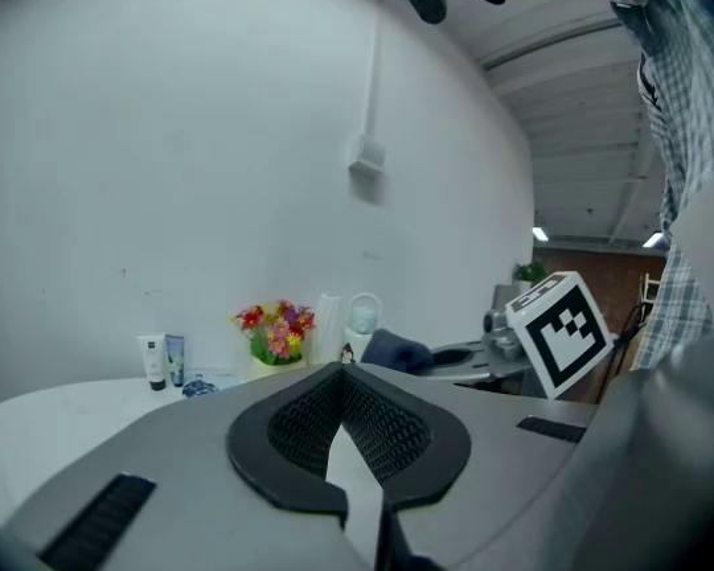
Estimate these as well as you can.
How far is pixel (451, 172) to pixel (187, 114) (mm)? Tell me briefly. Just about 889 mm.
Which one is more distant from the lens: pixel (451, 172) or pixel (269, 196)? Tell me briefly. Farther: pixel (451, 172)
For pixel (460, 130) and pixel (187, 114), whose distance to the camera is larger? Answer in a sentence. Pixel (460, 130), it's more distant.
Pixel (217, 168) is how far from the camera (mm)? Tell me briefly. Roughly 314 mm from the viewpoint.
